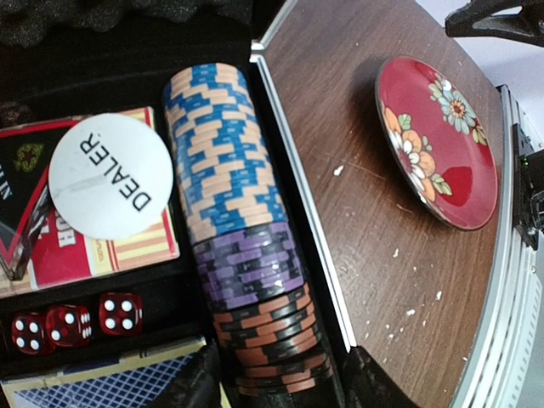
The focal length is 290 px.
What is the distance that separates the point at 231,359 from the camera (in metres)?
0.093

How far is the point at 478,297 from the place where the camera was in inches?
7.85

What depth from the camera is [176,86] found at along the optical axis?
0.102 metres

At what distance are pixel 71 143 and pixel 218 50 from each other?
0.073 meters

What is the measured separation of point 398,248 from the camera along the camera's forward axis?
0.571ft

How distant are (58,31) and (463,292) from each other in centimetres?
30.2

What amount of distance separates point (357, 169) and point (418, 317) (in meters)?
0.108

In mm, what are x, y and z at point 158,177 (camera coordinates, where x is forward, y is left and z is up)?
(99, 45, 13)

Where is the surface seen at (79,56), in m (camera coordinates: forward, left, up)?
(0.085, 0.082, 0.064)

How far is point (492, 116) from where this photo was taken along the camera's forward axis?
0.303 meters

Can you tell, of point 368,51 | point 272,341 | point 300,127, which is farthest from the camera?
point 368,51

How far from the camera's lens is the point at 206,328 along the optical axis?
100mm

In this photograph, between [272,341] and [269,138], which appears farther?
[269,138]

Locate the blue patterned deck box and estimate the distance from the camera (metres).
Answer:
(102, 382), 0.077 metres

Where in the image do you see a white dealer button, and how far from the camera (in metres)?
(110, 174), 0.089 metres

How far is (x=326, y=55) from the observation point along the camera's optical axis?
0.642 feet

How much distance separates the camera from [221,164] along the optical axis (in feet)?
0.316

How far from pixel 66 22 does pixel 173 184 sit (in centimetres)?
8.6

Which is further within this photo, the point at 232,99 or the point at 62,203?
the point at 232,99
